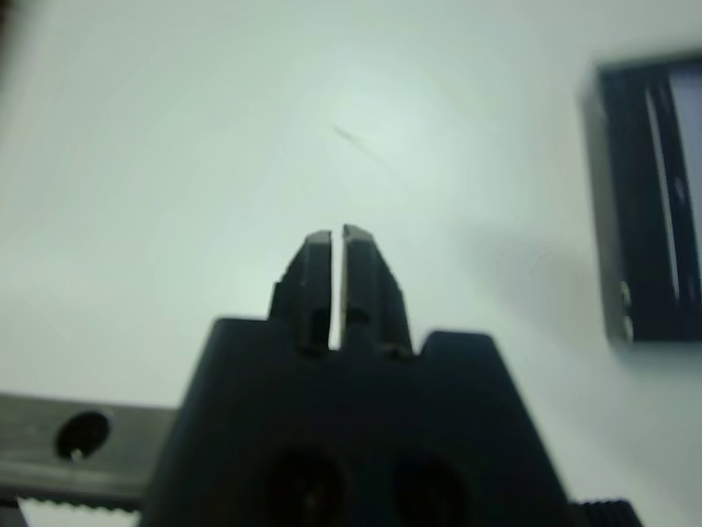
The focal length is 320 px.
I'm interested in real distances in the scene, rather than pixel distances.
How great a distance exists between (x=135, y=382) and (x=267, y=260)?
6.10 inches

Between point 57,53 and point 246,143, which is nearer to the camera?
point 246,143

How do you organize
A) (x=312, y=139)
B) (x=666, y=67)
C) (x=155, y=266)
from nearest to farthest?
(x=666, y=67) → (x=312, y=139) → (x=155, y=266)

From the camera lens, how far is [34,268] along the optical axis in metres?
0.33

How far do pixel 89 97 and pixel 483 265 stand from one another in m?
0.36

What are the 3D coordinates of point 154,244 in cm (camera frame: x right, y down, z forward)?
(-14.4, -1.7, 25.8)

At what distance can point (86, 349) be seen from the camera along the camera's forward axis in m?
0.28

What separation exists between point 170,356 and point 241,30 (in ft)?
0.79

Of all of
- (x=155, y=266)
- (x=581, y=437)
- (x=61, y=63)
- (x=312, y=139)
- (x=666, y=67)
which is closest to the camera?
(x=666, y=67)

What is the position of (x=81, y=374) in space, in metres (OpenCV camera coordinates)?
(-0.224, 0.097, 0.284)

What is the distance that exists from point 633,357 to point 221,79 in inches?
11.40

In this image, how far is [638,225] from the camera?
120 millimetres

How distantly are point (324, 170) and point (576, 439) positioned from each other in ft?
0.61

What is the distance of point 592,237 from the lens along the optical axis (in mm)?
145

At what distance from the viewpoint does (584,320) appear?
5.69 inches

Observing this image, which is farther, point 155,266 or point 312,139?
point 155,266

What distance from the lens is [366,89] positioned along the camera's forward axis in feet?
0.62

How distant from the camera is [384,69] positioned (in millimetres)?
186

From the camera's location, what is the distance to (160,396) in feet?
0.81

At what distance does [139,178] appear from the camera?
0.27 meters

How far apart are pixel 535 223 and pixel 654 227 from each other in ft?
0.14

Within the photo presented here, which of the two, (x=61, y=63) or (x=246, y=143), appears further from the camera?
(x=61, y=63)

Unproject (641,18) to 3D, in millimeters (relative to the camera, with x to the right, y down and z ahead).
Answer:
(139, -113, 138)
